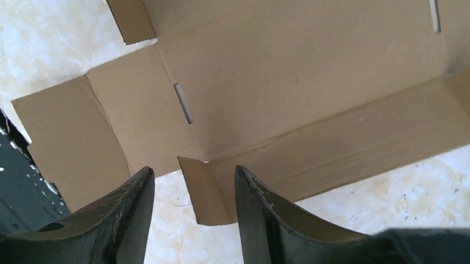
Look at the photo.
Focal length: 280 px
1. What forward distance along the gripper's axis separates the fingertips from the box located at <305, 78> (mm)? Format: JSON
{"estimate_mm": 75}
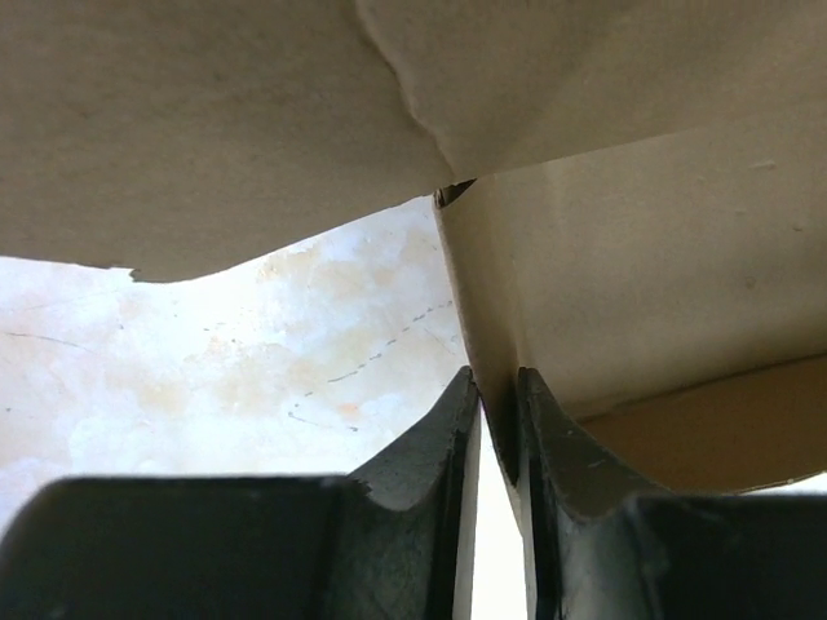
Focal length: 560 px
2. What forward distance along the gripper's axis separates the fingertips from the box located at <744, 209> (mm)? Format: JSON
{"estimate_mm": 47}
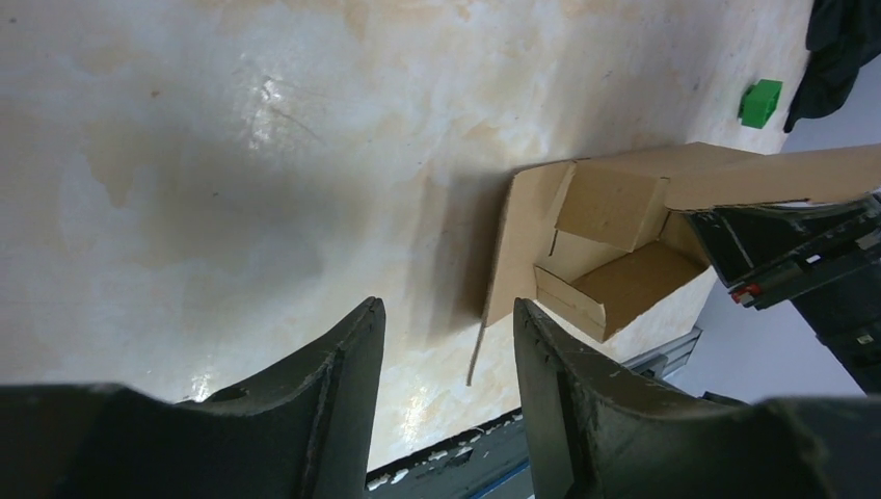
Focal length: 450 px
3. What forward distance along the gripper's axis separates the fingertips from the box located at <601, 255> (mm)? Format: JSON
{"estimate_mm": 123}
